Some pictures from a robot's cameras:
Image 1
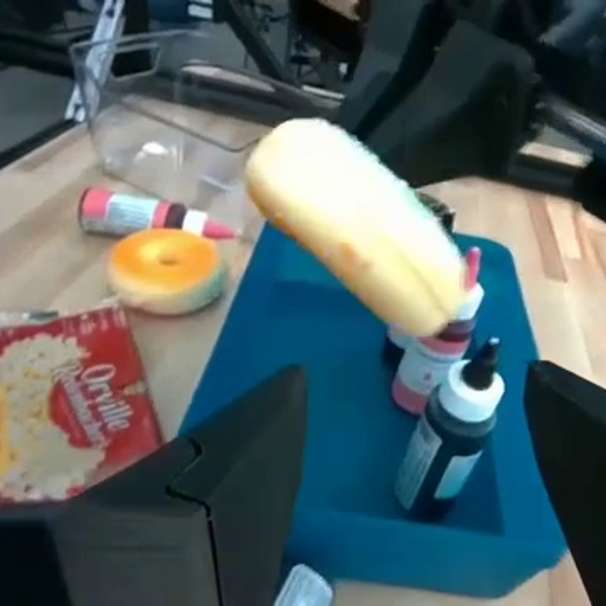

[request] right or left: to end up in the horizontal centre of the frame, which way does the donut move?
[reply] right
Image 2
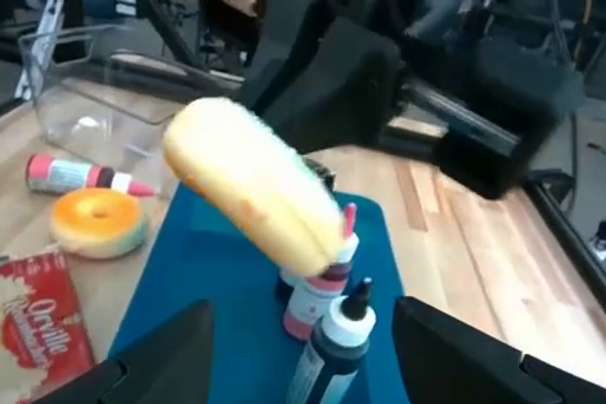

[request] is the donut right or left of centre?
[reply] left
